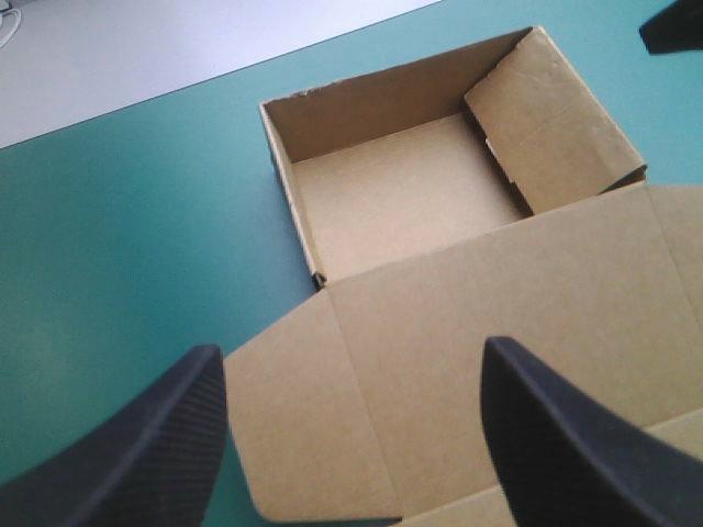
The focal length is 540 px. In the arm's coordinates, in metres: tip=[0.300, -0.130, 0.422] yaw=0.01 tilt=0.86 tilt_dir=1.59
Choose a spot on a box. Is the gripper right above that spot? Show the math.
Box: at (406, 198)
Spot straight below the gripper: (363, 489)
Offset right in the image: about 0.051 m
Offset up in the image: about 0.245 m
Image right, in the arm's axes = (cos(yaw), sin(yaw)) = (cos(0.01), sin(0.01)) = (1.000, 0.010)
Image up, in the arm's axes = (-sin(yaw), cos(yaw)) = (-0.010, 1.000)
Move = offset right * image right + offset up * image up = 0.051 * (1.000, 0.010) + 0.245 * (-0.010, 1.000) = (0.049, 0.246) m
Target = tip + move = (0.300, -0.130) + (0.049, 0.246) = (0.349, 0.116) m
Length of the move = sqrt(0.049^2 + 0.246^2) = 0.251 m
Lined up (within 0.02 m)? 0.251 >= 0.02, so no
